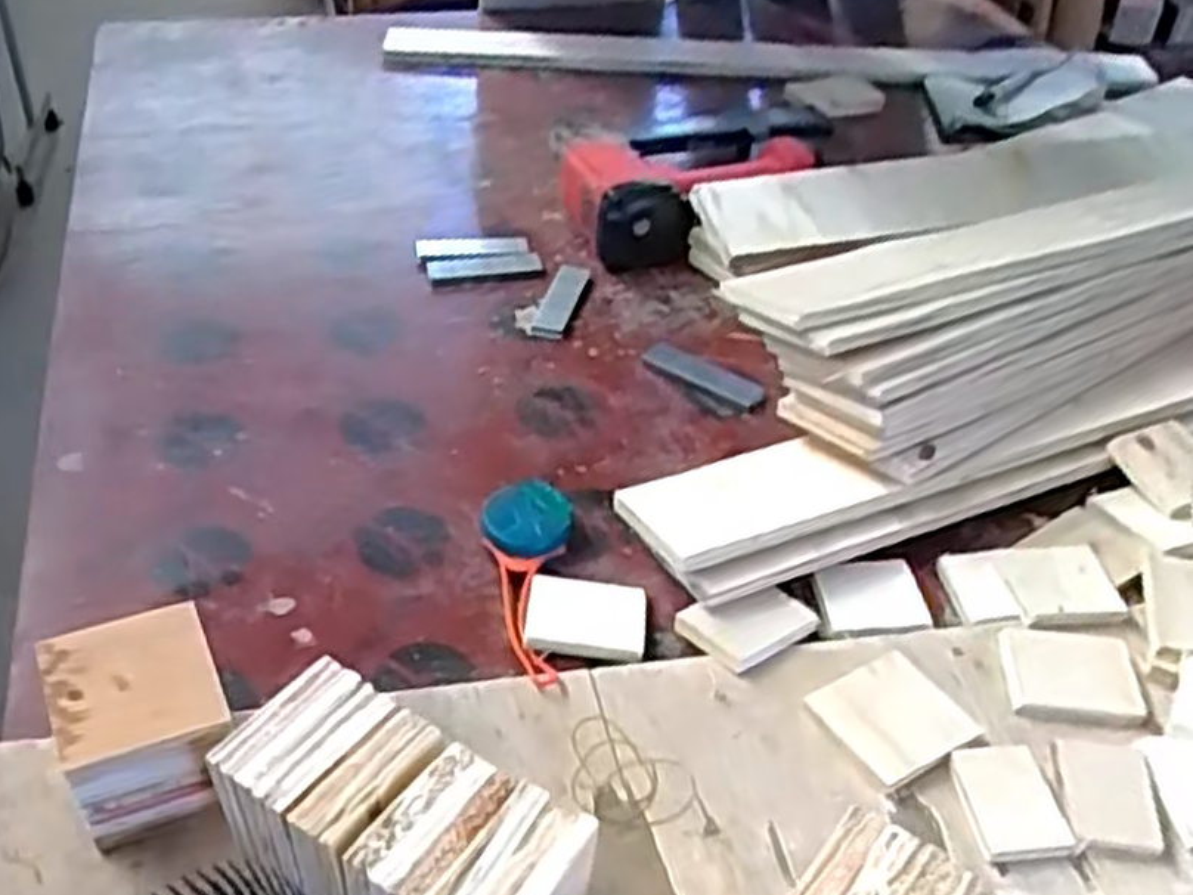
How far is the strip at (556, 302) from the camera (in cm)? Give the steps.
Edge pixels: (579, 266), (539, 338)
Physical size ≈ 7.4 cm
Apparent size = √((579 − 539)² + (338 − 266)²) = 82 px
Focal length ≈ 1150 px
Distance from the camera = focal length × physical size / apparent size = 1150 × 7.4 / 82 = 103.8 cm
